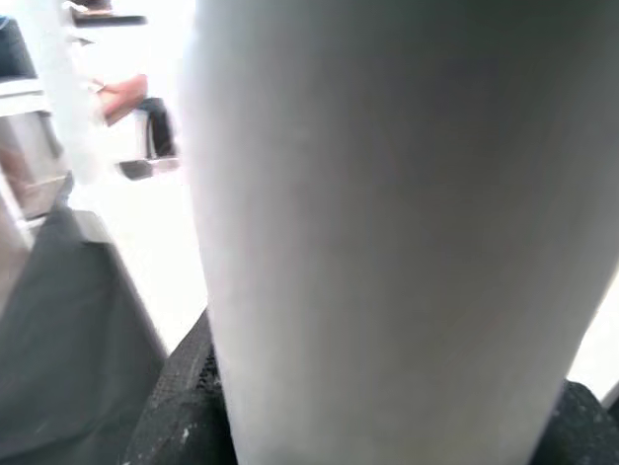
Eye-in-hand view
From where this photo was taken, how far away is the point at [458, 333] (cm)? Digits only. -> 5.4
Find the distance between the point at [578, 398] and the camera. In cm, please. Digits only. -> 6.7
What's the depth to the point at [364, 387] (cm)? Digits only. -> 5.9
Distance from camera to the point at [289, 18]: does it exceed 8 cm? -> No
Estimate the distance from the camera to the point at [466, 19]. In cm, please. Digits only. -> 3.9
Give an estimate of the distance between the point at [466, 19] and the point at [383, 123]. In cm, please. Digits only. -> 1.3
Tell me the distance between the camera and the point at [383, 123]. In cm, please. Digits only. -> 4.3
